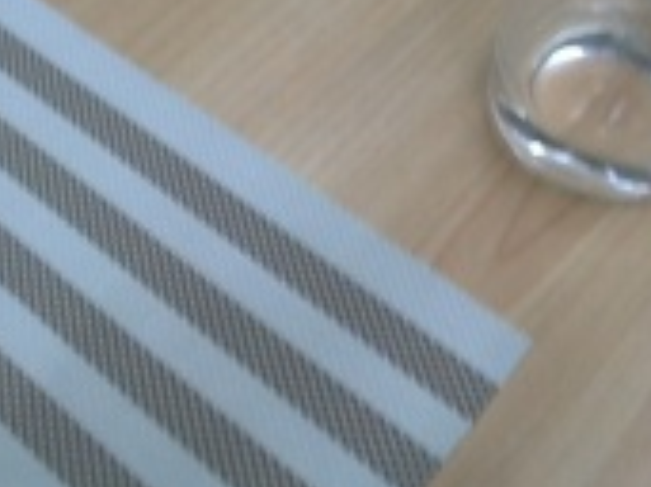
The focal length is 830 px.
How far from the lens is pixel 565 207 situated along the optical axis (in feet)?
0.713

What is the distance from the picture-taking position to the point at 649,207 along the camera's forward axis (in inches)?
8.59

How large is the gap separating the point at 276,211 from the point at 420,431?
0.220 feet

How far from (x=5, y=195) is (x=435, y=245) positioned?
0.370ft

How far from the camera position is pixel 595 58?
0.592 ft

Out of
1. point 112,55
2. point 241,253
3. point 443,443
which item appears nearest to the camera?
point 443,443

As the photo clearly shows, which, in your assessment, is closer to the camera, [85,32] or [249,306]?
[249,306]

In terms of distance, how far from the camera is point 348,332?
0.198m

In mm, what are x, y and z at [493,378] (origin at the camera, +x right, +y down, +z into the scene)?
(39, 31, 193)

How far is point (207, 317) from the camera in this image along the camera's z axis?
19.8cm

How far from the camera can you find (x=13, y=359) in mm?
191

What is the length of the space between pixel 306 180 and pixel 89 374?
0.074 m

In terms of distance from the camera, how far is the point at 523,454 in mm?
184

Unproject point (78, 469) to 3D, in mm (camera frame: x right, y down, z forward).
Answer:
(-54, 50, 179)

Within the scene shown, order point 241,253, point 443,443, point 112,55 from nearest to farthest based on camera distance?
point 443,443 < point 241,253 < point 112,55

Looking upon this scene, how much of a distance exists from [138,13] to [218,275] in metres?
0.095

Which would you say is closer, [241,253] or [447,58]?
[241,253]

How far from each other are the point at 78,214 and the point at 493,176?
0.359 feet

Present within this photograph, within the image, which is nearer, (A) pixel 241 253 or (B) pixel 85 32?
(A) pixel 241 253

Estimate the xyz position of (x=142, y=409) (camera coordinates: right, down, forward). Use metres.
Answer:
(-0.042, 0.038, 0.187)

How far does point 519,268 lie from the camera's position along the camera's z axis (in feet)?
0.682

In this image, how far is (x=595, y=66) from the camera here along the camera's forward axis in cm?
18.2
